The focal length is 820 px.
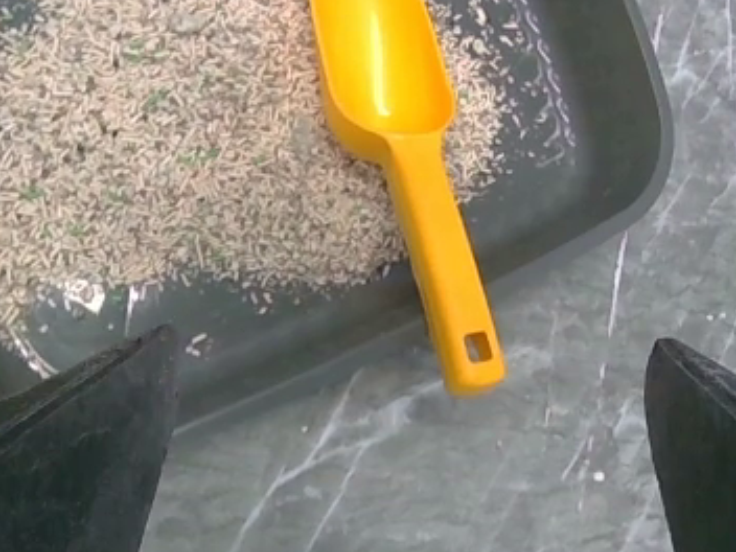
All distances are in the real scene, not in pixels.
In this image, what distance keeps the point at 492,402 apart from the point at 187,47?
0.227 m

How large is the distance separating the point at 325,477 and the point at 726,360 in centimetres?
25.3

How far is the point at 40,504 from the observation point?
105 millimetres

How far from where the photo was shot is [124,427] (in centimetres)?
13.0

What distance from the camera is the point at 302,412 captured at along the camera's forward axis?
0.387 metres

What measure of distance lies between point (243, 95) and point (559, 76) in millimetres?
178

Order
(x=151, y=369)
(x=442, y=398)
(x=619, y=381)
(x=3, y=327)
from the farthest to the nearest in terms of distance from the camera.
(x=619, y=381)
(x=442, y=398)
(x=3, y=327)
(x=151, y=369)

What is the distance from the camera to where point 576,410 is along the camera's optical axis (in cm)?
43.4

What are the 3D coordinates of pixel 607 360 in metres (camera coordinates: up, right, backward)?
(-0.047, 0.133, -0.445)

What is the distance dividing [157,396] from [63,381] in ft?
0.083

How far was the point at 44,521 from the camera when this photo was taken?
0.346ft

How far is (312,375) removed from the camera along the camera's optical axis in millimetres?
327

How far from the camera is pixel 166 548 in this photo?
1.182 feet

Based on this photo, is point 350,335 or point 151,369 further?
point 350,335

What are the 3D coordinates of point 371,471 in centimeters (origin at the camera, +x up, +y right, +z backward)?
(-9.3, 0.2, -39.4)

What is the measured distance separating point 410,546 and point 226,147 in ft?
0.682

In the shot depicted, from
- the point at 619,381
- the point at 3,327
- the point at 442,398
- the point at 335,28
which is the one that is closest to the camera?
the point at 3,327

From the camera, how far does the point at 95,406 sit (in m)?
0.119

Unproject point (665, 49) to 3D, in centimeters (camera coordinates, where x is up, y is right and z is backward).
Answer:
(14.1, 18.5, -48.9)

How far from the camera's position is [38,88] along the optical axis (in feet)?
1.181

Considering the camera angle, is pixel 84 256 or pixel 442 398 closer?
pixel 84 256

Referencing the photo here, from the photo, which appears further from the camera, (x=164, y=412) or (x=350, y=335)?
(x=350, y=335)
